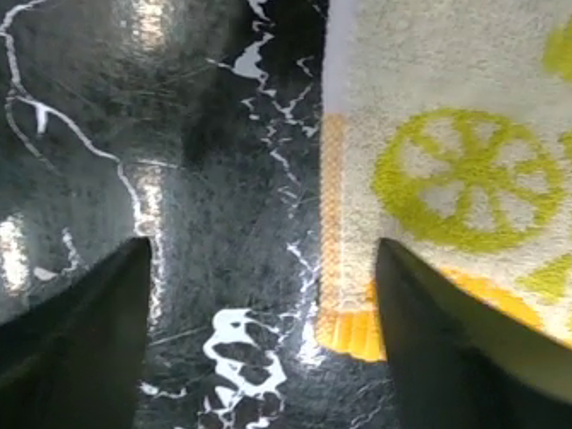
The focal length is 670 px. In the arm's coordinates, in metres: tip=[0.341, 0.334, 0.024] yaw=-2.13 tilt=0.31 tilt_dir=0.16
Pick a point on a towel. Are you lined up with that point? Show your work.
Towel: at (567, 50)
Going straight down, the gripper lands at: (273, 217)
Gap right in the picture ≈ 0.054 m
Gap up in the picture ≈ 0.051 m
Picture right, in the arm's axes = (cos(yaw), sin(yaw)) = (cos(-2.13), sin(-2.13)) = (-0.531, -0.848)
Picture up, in the arm's axes = (-sin(yaw), cos(yaw)) = (0.848, -0.531)
Move = gap right × picture right + gap up × picture up = 0.054 × (-0.531, -0.848) + 0.051 × (0.848, -0.531) = (0.015, -0.073) m
New position = tip + move = (0.341, 0.334) + (0.015, -0.073) = (0.356, 0.261) m
Length of the move = √(0.015² + (-0.073)²) = 0.075 m
Lined up (within 0.02 m)? 0.075 ≥ 0.02, so no
